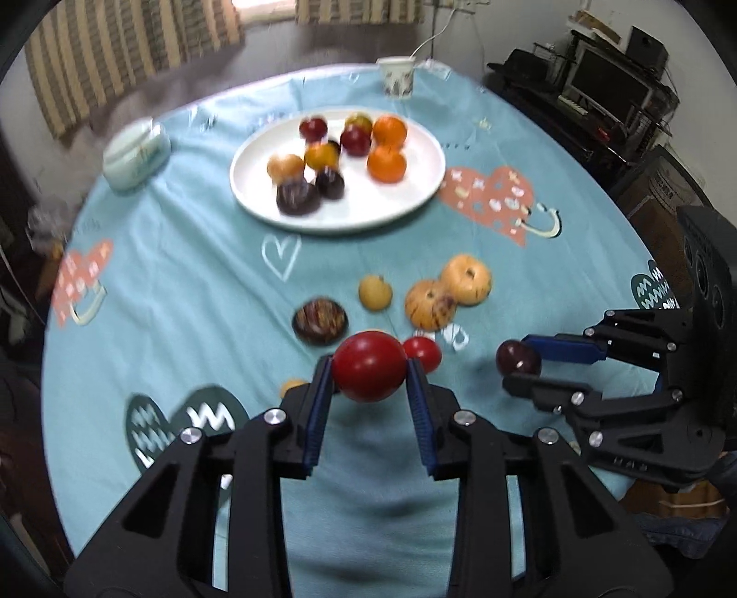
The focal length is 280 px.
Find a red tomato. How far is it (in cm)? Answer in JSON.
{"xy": [369, 362], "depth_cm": 11.0}
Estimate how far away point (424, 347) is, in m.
0.201
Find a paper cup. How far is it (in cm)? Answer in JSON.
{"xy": [397, 69], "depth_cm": 38.6}
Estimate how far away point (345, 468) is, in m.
0.174
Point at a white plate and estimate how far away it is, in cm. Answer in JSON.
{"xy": [369, 204], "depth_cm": 29.2}
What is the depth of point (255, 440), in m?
0.066
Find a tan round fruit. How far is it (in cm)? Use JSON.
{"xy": [431, 304], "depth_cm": 21.0}
